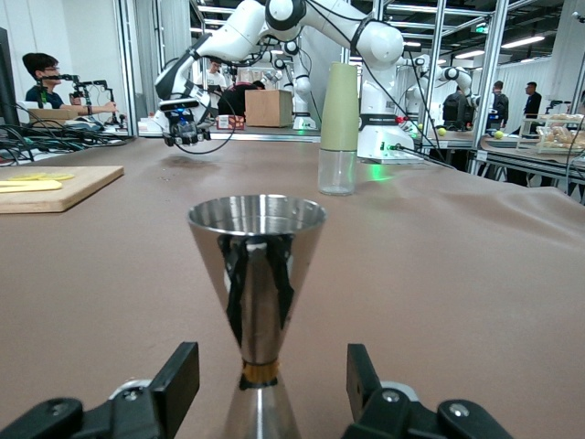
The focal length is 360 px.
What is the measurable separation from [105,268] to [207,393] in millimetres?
207

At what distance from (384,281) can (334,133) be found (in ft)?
1.27

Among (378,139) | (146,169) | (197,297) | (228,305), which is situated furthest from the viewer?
(378,139)

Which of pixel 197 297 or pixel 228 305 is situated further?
pixel 197 297

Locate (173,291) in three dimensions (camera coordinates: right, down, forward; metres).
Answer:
(-0.105, 0.058, 0.303)

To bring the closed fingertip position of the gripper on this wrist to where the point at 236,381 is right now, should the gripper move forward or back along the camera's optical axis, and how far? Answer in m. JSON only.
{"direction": "forward", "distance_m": 0.040}

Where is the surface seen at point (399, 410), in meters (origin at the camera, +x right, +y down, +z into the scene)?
(0.031, 0.055, 0.104)

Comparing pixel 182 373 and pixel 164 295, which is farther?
pixel 164 295

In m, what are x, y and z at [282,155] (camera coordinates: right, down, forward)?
(-0.047, -0.245, 1.276)

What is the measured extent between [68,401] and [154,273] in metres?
0.24

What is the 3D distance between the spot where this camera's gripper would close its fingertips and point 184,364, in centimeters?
4.3

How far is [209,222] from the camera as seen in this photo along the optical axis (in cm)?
12.7

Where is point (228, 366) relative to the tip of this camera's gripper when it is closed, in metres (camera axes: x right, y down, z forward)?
(-0.031, 0.025, 0.052)

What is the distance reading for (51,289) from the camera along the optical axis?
0.30m

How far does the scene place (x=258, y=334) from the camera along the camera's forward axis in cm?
11.8

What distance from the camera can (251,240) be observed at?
100 mm

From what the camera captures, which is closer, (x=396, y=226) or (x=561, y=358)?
(x=561, y=358)

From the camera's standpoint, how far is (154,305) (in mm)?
281

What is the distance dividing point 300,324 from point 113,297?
0.512 feet

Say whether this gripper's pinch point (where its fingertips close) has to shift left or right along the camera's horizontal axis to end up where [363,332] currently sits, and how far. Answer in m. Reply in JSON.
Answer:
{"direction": "right", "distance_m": 0.059}

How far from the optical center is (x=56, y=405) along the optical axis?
10.2 centimetres

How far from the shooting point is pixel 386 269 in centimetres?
36.0

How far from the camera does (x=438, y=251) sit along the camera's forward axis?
0.41 meters

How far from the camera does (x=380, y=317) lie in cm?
27.3

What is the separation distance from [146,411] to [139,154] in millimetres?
1216

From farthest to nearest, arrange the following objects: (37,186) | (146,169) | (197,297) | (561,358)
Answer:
(146,169) → (37,186) → (197,297) → (561,358)

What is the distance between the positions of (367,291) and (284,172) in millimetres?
628
